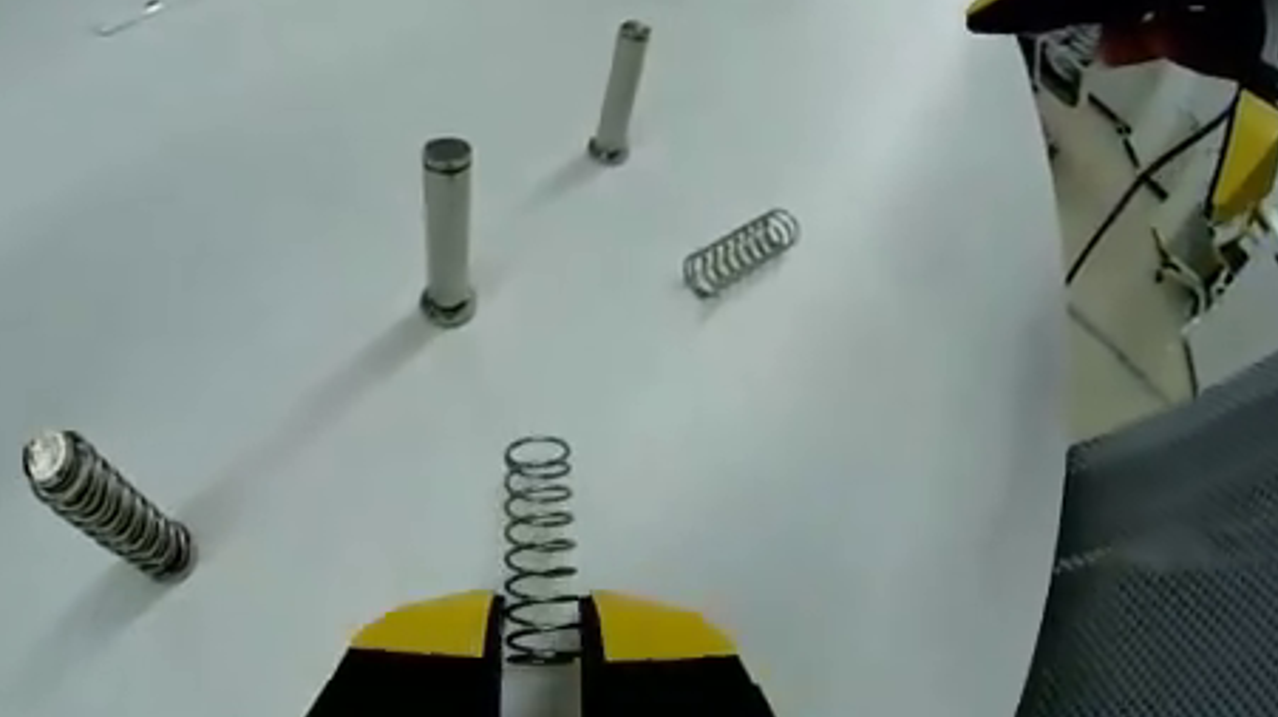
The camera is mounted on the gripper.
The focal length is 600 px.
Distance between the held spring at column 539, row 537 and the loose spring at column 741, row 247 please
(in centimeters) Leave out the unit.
12.5
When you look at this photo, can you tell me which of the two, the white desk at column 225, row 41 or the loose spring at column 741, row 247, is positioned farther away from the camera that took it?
white desk
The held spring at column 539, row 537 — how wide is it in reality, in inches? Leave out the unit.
0.7
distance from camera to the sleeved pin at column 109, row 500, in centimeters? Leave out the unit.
8.9
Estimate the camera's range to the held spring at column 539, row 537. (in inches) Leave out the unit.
5.5
